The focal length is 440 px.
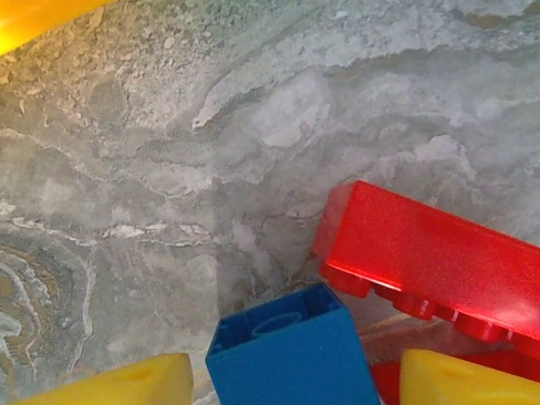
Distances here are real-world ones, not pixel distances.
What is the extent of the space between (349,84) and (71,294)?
96 mm

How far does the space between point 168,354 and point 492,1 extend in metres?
0.128

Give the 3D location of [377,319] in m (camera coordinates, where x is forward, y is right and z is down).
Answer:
(0.121, 0.031, 0.033)

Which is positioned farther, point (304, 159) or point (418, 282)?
point (304, 159)

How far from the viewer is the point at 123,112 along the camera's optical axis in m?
0.120

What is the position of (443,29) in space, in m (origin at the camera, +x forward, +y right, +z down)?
(0.123, 0.050, -0.050)

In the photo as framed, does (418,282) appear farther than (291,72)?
No

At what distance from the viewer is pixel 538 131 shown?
12.3 cm

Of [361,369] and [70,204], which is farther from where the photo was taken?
[70,204]

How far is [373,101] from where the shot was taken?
0.401 feet

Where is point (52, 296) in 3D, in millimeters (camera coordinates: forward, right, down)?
(119, -59, 25)

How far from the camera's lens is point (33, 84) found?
0.120 meters

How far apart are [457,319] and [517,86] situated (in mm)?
72

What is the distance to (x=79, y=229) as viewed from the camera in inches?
4.71

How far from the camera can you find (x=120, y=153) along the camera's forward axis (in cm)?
12.0

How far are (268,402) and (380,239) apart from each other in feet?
0.134

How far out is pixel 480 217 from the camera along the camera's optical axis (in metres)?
0.123

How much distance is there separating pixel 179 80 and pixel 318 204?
0.051m

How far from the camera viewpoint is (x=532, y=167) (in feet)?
0.404

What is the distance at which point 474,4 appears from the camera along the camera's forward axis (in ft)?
0.405
